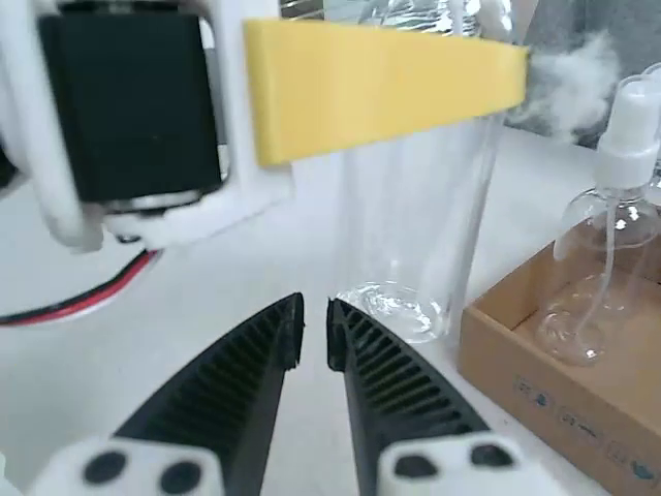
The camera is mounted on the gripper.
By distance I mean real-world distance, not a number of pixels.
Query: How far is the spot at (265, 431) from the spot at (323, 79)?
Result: Approximately 7.5 cm.
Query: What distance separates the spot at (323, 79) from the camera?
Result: Approximately 8.8 cm.
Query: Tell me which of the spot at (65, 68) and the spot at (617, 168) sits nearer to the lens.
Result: The spot at (65, 68).
